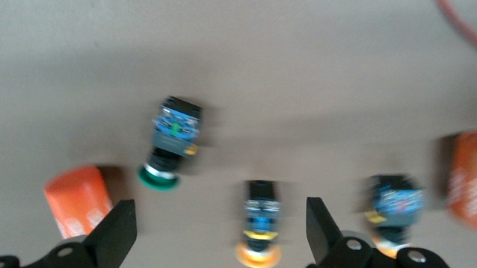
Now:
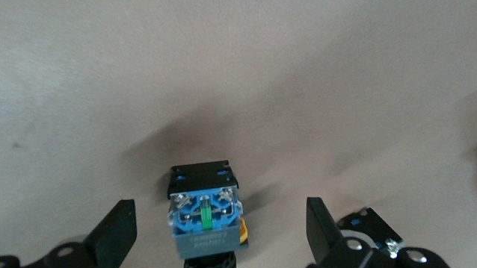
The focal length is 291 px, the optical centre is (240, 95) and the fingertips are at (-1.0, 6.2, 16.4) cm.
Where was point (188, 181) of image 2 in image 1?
[174, 106]
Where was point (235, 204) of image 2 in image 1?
[195, 130]
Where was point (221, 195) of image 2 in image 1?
[189, 121]
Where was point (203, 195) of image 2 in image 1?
[179, 115]
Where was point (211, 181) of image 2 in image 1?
[187, 112]
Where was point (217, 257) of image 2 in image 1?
[171, 154]
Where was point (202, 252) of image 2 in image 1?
[164, 147]
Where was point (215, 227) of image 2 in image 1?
[178, 136]
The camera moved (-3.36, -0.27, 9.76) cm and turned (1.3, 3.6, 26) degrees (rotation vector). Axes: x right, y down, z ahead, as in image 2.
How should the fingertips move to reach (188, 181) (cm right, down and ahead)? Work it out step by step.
Match in image 1: (174, 106)
Lens distortion: small
With the camera's turn undone = (174, 106) rotated by (-1.3, -3.6, -26) degrees = (168, 145)
Parallax in y = 145 - 181 = -36 px
Pixels from centre = 145 - 95 = 50 px
Depth = (focal length * move down - pixels from centre * move ahead) / parallax = (291 * (-0.27) - 50 * 9.76) / (-36) = (-78.57 - 488) / (-36) = -566.57 / (-36) = 15.7 cm
Right of the camera = (x - centre x) * depth / focal length = (188 - 240) * 15.7 / 291 = -2.8 cm
Down from the camera = (y - centre y) * depth / focal length = (181 - 95) * 15.7 / 291 = 4.6 cm
Offset = (right, down, depth) - fingertips = (-2.8, 4.6, 15.7) - (-1.0, 6.2, 16.4) = (-1.8, -1.6, -0.7) cm
Between the fingers? maybe
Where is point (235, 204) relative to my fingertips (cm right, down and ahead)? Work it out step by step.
Match in image 1: (195, 130)
Lens distortion: small
With the camera's turn undone = (195, 130) rotated by (-1.3, -3.6, -26) degrees = (198, 157)
Parallax in y = 157 - 204 = -47 px
Pixels from centre = 157 - 95 = 62 px
Depth = (focal length * move down - pixels from centre * move ahead) / parallax = (291 * (-0.27) - 62 * 9.76) / (-47) = (-78.57 - 605.12) / (-47) = -683.69 / (-47) = 14.5 cm
Right of the camera = (x - centre x) * depth / focal length = (235 - 240) * 14.5 / 291 = -0.2 cm
Down from the camera = (y - centre y) * depth / focal length = (204 - 95) * 14.5 / 291 = 5.4 cm
Offset = (right, down, depth) - fingertips = (-0.2, 5.4, 14.5) - (-1.0, 6.2, 16.4) = (0.8, -0.8, -1.9) cm
Between the fingers? yes
